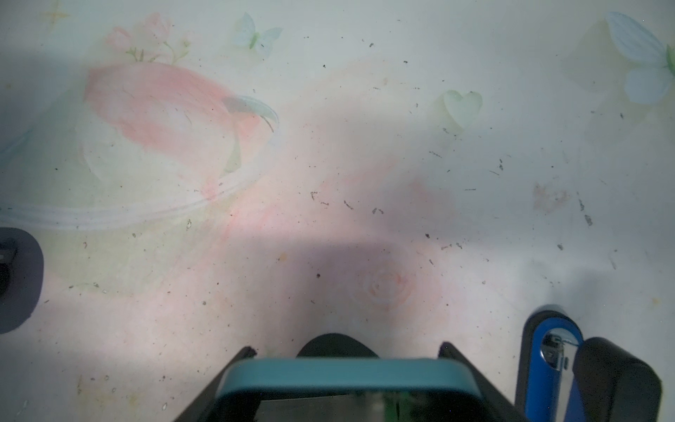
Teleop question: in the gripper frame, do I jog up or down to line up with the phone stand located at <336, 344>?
It's down in the gripper's frame.
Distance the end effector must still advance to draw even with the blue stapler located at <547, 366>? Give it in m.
0.049 meters ahead.
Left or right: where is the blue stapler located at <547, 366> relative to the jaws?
Right for the blue stapler located at <547, 366>.
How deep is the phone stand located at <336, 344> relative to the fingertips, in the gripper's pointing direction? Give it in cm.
6.6 centimeters or so.
